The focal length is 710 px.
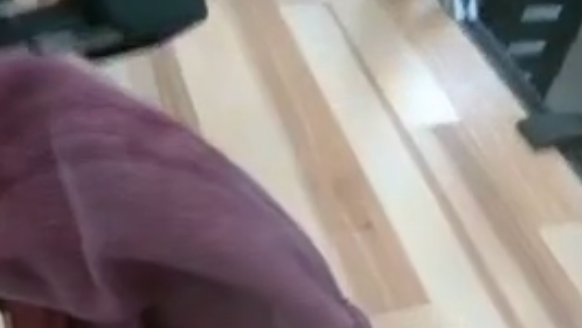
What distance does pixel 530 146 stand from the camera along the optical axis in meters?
0.47

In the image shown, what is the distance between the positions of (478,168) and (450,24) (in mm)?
169

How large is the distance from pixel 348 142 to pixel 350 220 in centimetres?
6.9

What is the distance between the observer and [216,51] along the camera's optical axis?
1.683ft

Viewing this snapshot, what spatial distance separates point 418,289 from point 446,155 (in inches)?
4.56

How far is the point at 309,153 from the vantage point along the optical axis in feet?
1.46

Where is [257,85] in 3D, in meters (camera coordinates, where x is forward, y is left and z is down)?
(0.489, 0.023, -0.052)

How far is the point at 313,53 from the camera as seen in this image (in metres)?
0.53

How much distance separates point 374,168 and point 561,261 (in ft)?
0.41

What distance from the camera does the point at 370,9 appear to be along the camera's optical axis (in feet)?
1.90

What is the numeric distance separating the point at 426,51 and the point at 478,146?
0.11 m

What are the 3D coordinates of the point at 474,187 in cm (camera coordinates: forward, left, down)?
(43.7, -11.4, 1.5)

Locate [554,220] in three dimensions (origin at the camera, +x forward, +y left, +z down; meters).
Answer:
(0.424, -0.161, 0.035)

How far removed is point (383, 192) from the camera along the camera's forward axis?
426 millimetres

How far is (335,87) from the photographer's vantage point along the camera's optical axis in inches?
19.58

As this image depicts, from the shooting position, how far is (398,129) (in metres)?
0.47

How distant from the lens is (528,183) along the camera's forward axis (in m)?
0.45
